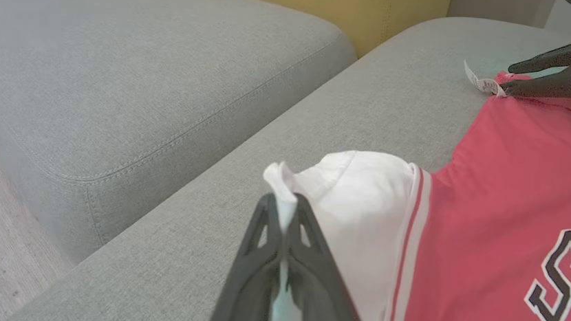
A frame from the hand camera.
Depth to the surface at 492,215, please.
220 mm.
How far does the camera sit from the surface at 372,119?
335 mm.
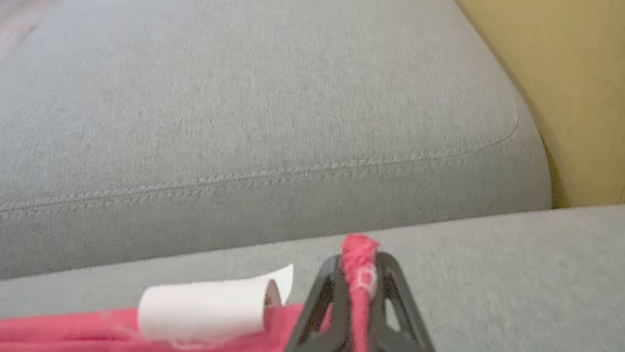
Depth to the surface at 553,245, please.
243 mm.
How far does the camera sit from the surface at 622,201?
359 mm.
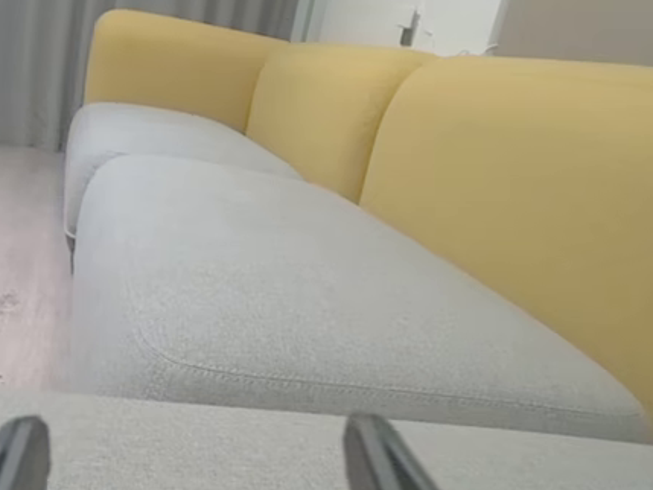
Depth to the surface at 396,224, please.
1550 mm.
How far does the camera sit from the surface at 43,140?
3497 mm.
